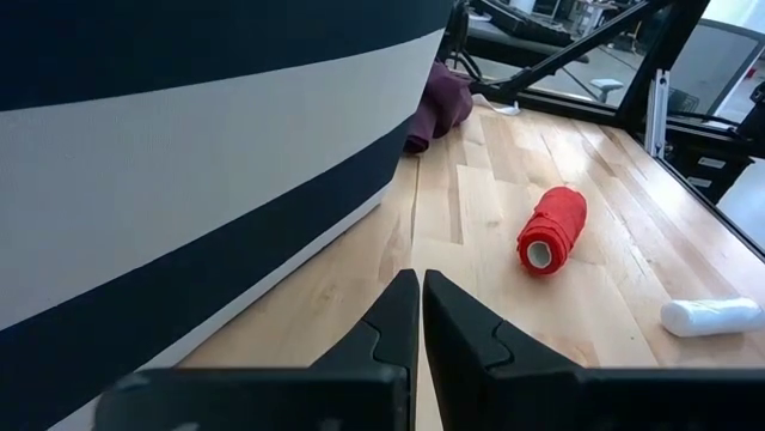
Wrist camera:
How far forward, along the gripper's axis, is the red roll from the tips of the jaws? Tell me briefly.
19.0 centimeters forward.

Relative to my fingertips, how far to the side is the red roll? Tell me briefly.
Close to 12.3 centimeters to the right.

